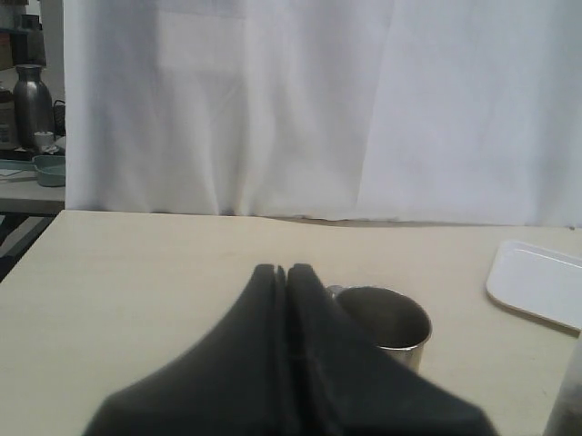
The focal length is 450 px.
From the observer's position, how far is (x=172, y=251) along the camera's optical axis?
1.922 ft

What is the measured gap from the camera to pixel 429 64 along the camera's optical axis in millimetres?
646

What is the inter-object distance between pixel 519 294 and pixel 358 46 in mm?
384

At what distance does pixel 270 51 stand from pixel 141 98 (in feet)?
0.621

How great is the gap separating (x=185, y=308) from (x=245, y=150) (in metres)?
0.266

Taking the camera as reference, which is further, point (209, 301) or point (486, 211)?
point (486, 211)

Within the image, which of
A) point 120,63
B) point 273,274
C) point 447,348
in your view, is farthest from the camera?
point 120,63

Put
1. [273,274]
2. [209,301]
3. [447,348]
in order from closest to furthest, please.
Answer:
[273,274] → [447,348] → [209,301]

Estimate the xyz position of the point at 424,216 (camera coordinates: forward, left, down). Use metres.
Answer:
(0.729, -0.220, 0.031)

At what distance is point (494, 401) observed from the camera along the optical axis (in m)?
0.394

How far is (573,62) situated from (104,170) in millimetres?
710

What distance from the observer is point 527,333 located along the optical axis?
489 millimetres

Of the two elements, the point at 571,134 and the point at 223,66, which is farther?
the point at 571,134

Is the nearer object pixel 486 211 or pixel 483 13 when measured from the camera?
pixel 483 13

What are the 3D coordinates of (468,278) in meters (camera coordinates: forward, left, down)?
(0.587, -0.234, 0.105)

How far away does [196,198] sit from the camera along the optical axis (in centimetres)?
68.0

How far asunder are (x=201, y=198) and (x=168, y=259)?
0.457 feet

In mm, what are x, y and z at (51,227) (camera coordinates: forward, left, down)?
(617, 324, 41)

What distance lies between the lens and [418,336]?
36.0cm

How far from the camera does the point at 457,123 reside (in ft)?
2.238

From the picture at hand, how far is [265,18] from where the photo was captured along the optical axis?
23.55 inches

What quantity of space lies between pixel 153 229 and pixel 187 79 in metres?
0.215

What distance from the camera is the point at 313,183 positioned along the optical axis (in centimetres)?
68.4
